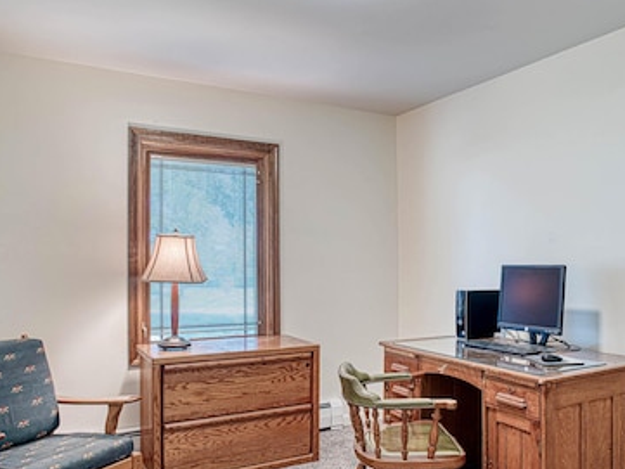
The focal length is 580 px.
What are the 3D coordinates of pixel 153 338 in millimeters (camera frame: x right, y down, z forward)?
(-1028, 684, 3857)

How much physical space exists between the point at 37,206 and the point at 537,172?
9.64 ft

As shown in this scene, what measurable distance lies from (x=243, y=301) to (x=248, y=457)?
3.81 ft

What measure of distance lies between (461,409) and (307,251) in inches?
67.3

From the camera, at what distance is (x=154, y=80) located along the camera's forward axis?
12.7 feet

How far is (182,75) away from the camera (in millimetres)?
3810

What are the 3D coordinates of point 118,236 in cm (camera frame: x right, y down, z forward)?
(-120, 2, 374)

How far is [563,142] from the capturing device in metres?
3.14

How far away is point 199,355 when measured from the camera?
3212 mm

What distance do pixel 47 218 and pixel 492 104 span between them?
2817 millimetres

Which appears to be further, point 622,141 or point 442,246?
point 442,246

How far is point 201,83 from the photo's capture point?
3980 mm

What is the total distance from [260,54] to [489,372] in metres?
2.16

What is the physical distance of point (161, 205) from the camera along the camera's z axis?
3.93 meters

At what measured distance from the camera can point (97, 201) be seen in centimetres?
370

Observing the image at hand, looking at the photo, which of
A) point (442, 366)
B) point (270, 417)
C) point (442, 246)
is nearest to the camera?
point (442, 366)

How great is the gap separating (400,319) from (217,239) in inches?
62.4

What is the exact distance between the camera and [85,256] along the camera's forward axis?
3653mm

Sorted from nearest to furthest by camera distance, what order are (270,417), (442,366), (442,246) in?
(442,366) < (270,417) < (442,246)

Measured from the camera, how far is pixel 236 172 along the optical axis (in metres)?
4.18

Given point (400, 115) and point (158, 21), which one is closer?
point (158, 21)

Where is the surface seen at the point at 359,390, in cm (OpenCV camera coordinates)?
(20, 64, 234)

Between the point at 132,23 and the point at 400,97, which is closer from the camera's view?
the point at 132,23
